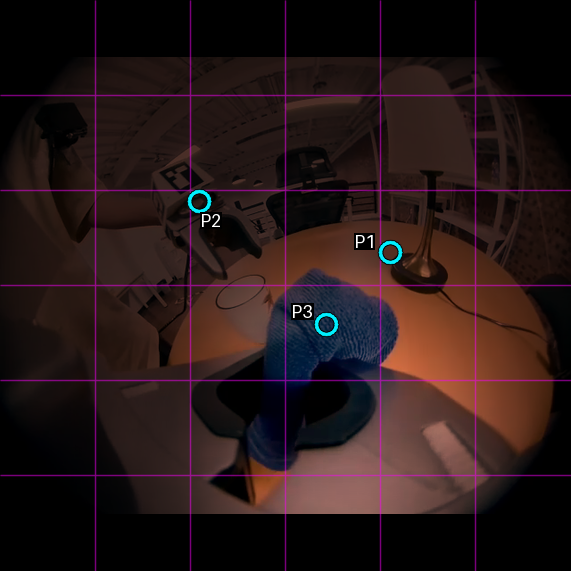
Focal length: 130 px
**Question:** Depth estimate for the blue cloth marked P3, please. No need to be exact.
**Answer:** Roughly 2in.

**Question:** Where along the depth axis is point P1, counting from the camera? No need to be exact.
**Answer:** Roughly 13in.

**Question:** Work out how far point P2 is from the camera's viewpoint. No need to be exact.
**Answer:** Roughly 6in.

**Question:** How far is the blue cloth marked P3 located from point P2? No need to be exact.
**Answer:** Roughly 9in.

